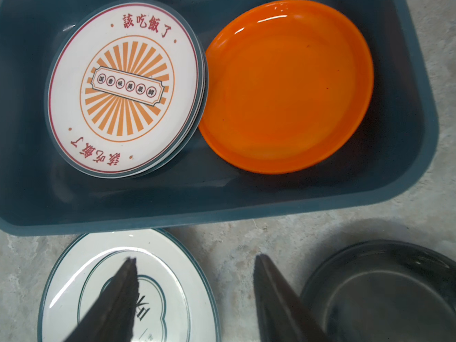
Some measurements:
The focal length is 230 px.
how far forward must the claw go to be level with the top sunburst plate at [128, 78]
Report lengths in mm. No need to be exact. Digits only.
188
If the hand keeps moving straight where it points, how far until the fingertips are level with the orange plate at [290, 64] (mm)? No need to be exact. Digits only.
164
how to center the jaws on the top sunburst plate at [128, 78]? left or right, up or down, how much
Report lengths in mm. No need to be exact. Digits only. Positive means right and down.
(-74, -33)
